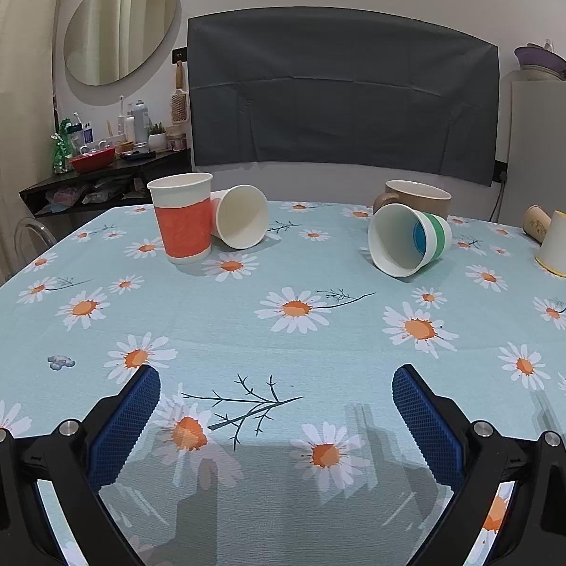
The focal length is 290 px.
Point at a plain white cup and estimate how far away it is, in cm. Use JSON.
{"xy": [241, 216], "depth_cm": 33.1}
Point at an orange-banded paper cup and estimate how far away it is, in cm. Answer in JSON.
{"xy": [182, 218], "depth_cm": 27.6}
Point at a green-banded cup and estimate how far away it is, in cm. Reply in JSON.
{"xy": [410, 239], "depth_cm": 29.0}
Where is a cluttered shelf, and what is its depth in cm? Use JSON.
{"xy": [101, 168], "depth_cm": 77.6}
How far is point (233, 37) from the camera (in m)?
0.719
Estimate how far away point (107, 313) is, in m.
0.230
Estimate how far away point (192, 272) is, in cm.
29.2
